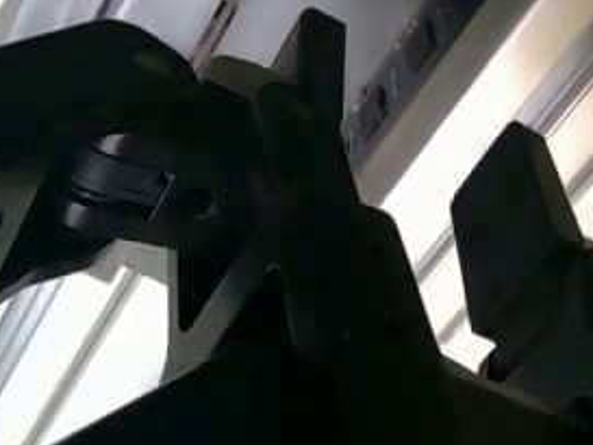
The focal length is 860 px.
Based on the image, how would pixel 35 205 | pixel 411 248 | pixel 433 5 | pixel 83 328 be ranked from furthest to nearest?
pixel 83 328, pixel 411 248, pixel 433 5, pixel 35 205

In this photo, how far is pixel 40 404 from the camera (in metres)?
0.260

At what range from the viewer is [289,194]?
0.098 metres

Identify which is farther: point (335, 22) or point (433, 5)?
point (433, 5)

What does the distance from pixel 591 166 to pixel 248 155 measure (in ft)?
0.383

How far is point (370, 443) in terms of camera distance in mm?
68

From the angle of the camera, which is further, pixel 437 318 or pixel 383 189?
pixel 437 318

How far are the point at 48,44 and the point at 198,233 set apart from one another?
2.9 centimetres

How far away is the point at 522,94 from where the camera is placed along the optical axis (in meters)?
0.187

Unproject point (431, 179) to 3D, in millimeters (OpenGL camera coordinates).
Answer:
(32, 10, -203)

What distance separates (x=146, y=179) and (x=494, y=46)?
4.13 inches

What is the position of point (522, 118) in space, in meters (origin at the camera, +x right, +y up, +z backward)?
(0.052, 0.024, -0.191)

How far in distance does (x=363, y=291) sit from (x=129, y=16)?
4.46 inches

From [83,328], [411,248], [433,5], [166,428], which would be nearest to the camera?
[166,428]

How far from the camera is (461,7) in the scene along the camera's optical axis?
15.4cm

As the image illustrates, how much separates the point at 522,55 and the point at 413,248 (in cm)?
5.7

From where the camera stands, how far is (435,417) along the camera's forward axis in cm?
7.4

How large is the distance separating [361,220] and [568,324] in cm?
3.4

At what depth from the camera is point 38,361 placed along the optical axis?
0.822 ft

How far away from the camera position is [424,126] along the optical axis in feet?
0.636

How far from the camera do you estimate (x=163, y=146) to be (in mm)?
100

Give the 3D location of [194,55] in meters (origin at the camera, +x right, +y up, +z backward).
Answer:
(-0.021, 0.035, -0.181)
